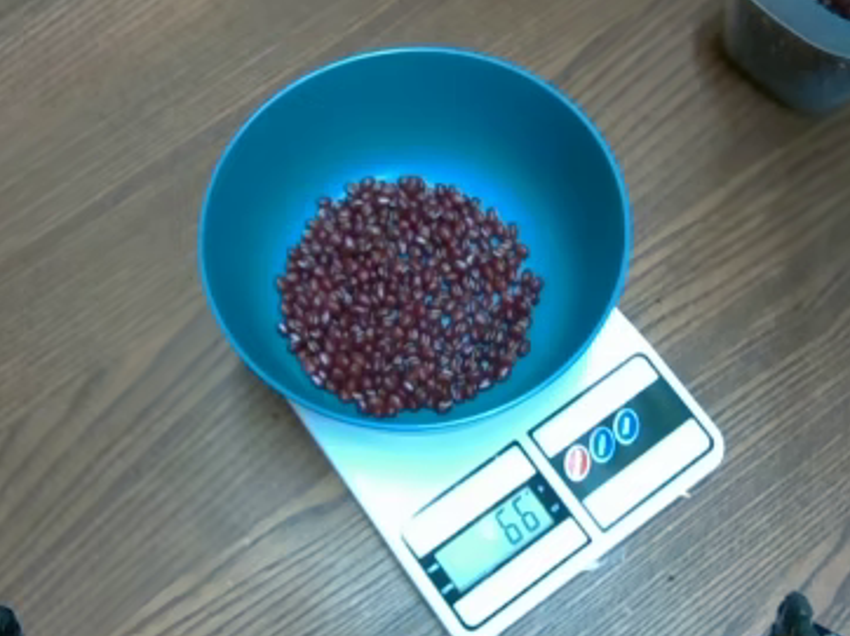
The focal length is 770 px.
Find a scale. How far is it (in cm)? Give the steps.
Location: (501, 498)
Endpoints: (381, 532), (647, 343)
Apparent span = sqrt((647 - 381)^2 + (532 - 343)^2) = 326 px
Real span: about 15.2 cm
Distance = focal length * real span / apparent span = 770 * 15.2 / 326 = 35.9 cm
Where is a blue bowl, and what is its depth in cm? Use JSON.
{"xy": [437, 113], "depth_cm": 34.5}
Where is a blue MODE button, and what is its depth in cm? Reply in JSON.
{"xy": [625, 423], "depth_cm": 34.9}
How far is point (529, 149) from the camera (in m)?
0.34
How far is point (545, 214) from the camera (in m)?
0.35
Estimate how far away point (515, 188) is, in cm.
35.5
